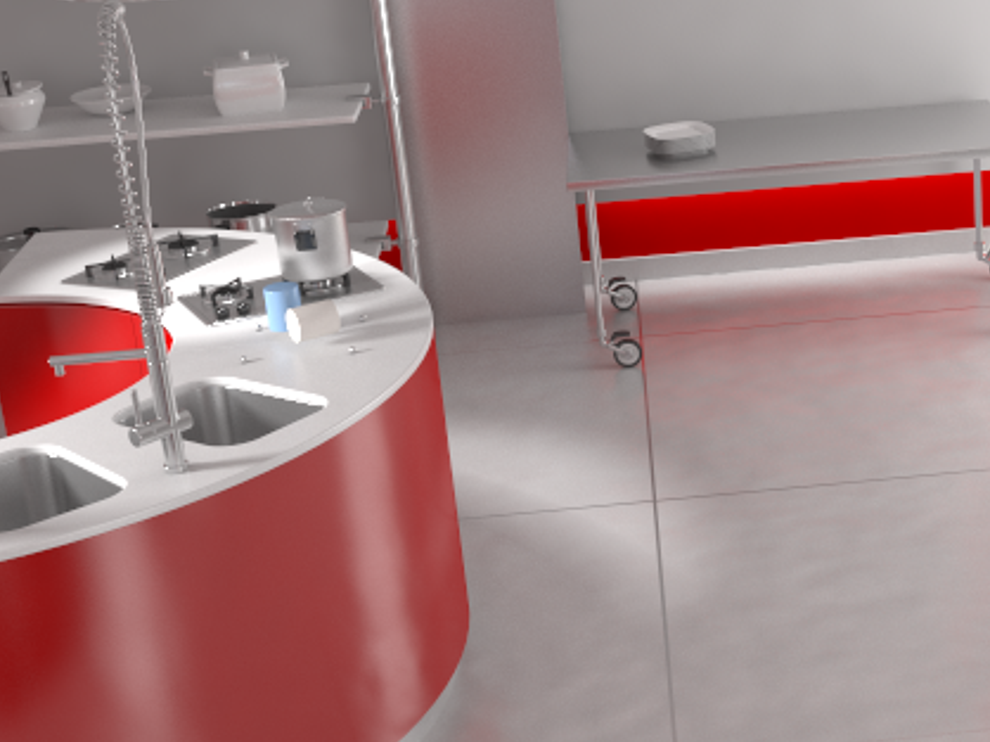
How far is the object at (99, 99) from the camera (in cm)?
725.0
